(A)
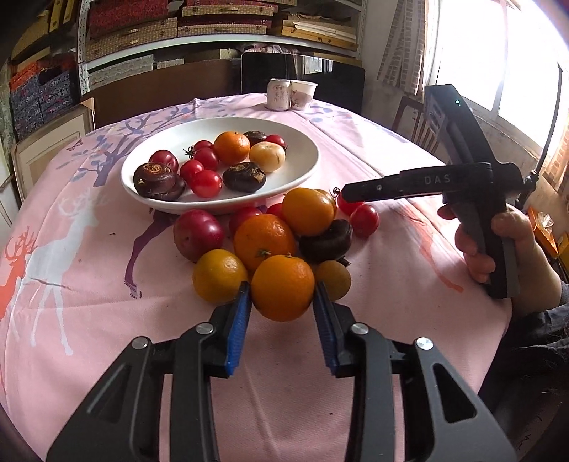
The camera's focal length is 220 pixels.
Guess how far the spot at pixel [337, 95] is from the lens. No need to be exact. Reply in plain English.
The distance from the camera to the spot at pixel [337, 95] is 129 cm.
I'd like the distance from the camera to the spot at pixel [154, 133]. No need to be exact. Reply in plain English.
From the lens, the spot at pixel [154, 133] is about 38 cm away.
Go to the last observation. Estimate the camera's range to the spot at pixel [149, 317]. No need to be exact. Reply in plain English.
The distance between the lens and the spot at pixel [149, 317] is 13 cm.
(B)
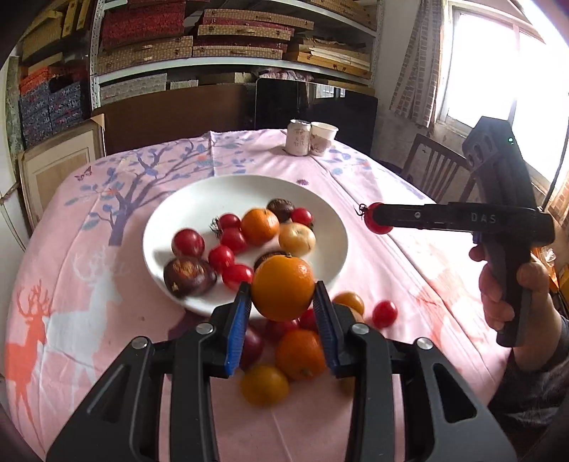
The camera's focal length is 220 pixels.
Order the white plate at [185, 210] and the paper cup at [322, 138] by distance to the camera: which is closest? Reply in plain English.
In the depth comparison of the white plate at [185, 210] and the paper cup at [322, 138], the closer one is the white plate.
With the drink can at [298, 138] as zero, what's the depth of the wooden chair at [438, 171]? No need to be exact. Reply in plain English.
From the camera, the wooden chair at [438, 171] is more distant than the drink can at [298, 138] by 26 cm.
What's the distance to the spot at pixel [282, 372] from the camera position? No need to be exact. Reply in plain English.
As far as I can tell, the spot at pixel [282, 372] is 15 cm from the camera.
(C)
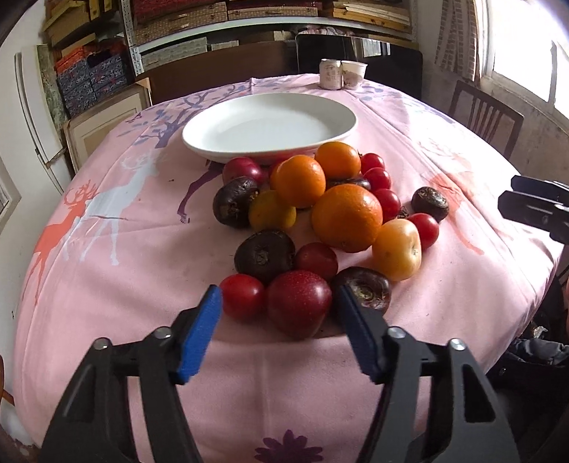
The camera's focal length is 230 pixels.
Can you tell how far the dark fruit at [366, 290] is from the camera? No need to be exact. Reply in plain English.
In camera coordinates, the dark fruit at [366, 290] has a depth of 13 cm.
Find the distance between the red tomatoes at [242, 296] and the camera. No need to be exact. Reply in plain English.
The depth of the red tomatoes at [242, 296] is 13 cm.
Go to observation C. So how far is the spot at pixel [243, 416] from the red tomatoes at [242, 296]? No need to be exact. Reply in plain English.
A straight line from the spot at pixel [243, 416] to the red tomatoes at [242, 296] would be 7 cm long.
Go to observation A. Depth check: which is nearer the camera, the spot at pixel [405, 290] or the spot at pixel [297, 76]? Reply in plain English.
Between the spot at pixel [405, 290] and the spot at pixel [297, 76], the one that comes first in depth is the spot at pixel [405, 290].
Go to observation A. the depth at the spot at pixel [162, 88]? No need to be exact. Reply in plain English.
From the lens, the spot at pixel [162, 88] is about 86 cm away.
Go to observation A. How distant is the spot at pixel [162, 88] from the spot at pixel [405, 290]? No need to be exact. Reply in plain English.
The estimated distance from the spot at pixel [162, 88] to the spot at pixel [405, 290] is 132 cm.
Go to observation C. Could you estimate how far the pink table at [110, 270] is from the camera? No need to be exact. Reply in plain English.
The pink table at [110, 270] has a depth from the camera of 16 cm.
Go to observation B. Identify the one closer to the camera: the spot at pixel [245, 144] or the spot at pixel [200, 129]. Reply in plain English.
Of the spot at pixel [245, 144] and the spot at pixel [200, 129], the camera is closer to the spot at pixel [245, 144].
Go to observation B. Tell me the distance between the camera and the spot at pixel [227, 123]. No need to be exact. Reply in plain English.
Seen from the camera, the spot at pixel [227, 123] lies at a depth of 111 cm.
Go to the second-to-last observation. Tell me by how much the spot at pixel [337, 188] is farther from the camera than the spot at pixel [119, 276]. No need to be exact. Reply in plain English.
The additional distance from the camera to the spot at pixel [337, 188], beyond the spot at pixel [119, 276], is 22 cm.
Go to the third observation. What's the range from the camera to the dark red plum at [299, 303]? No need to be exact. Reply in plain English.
Seen from the camera, the dark red plum at [299, 303] lies at a depth of 11 cm.
